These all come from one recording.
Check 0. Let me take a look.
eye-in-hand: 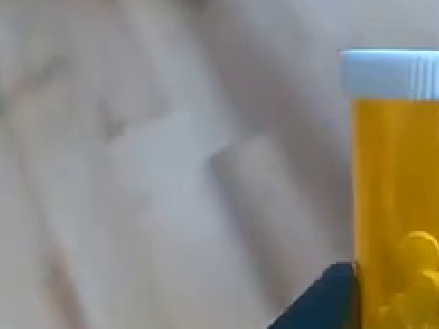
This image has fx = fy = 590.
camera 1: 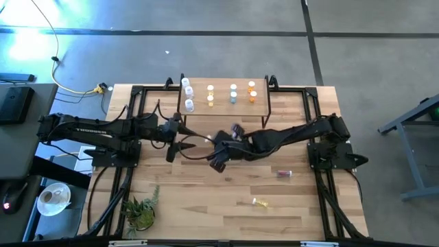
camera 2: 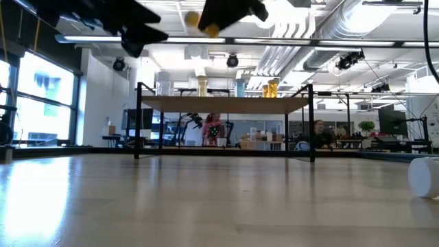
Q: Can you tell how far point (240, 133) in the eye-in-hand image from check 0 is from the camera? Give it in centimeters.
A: 37.0 cm
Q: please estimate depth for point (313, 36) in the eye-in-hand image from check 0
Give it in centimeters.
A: 39.4 cm
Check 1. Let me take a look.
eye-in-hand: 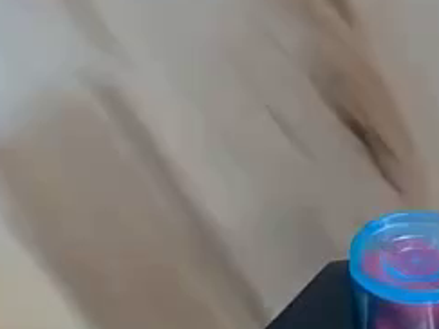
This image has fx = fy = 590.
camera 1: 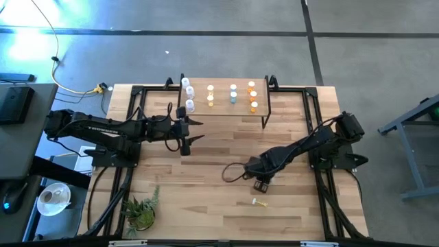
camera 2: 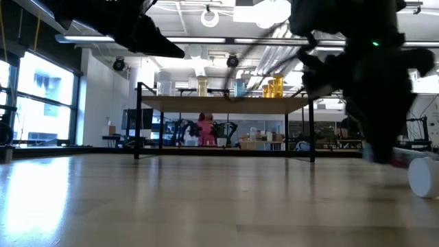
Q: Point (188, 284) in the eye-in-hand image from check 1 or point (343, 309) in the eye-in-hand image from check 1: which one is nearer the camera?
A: point (343, 309) in the eye-in-hand image from check 1
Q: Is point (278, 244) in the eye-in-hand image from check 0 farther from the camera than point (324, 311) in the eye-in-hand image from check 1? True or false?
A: true
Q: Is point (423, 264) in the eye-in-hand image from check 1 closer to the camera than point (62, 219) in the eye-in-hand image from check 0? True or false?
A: true
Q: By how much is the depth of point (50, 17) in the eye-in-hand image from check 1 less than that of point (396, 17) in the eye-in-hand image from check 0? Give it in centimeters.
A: 26.6 cm
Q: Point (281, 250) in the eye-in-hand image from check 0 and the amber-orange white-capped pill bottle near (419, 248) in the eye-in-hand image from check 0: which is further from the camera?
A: point (281, 250) in the eye-in-hand image from check 0
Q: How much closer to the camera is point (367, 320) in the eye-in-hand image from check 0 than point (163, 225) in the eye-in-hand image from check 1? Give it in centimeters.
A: 3.8 cm
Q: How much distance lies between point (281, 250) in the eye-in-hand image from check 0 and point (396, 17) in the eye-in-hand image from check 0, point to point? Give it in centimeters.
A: 18.3 cm
